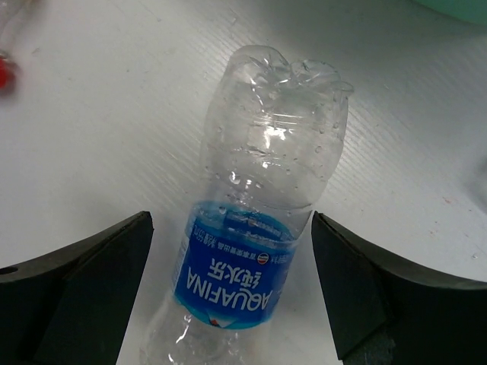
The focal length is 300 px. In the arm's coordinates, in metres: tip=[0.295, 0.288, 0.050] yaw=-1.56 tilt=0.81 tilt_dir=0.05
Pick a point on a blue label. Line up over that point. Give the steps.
Blue label: at (232, 270)
Where the gripper would land: (231, 220)
Gap right in the image ≈ 0.003 m
Gap up in the image ≈ -0.017 m
Image right, in the arm's axes = (cos(yaw), sin(yaw)) = (cos(-1.56), sin(-1.56)) = (0.011, -1.000)
Image up, in the arm's axes = (-sin(yaw), cos(yaw)) = (1.000, 0.011)
Move = gap right × image right + gap up × image up = 0.003 × (0.011, -1.000) + (-0.017) × (1.000, 0.011) = (-0.017, -0.003) m
New position = tip + move = (0.295, 0.288) + (-0.017, -0.003) = (0.278, 0.285) m
Distance to move = √((-0.017)² + (-0.003)²) = 0.017 m
Lined up to begin with (within 0.02 m)? 0.017 < 0.02, so yes
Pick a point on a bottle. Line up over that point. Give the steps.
Bottle: at (276, 123)
Where the gripper would land: (231, 220)
Gap right in the image ≈ 0.024 m
Gap up in the image ≈ 0.052 m
Image right, in the arm's axes = (cos(yaw), sin(yaw)) = (cos(-1.56), sin(-1.56)) = (0.011, -1.000)
Image up, in the arm's axes = (-sin(yaw), cos(yaw)) = (1.000, 0.011)
Move = gap right × image right + gap up × image up = 0.024 × (0.011, -1.000) + 0.052 × (1.000, 0.011) = (0.052, -0.023) m
New position = tip + move = (0.295, 0.288) + (0.052, -0.023) = (0.347, 0.265) m
Distance to move = √(0.052² + (-0.023)²) = 0.057 m
Lined up to begin with (within 0.02 m)? 0.057 ≥ 0.02, so no
